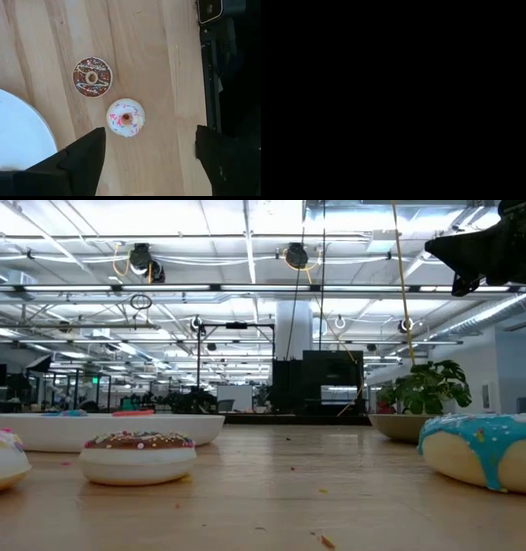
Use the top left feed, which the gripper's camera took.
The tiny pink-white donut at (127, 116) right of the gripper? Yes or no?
No
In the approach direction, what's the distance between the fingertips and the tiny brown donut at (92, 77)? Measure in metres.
About 0.107 metres along the axis.
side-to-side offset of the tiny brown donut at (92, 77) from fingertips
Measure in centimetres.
Probably 5.8 centimetres left.
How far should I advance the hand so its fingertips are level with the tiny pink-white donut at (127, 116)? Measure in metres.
Approximately 0.109 metres.
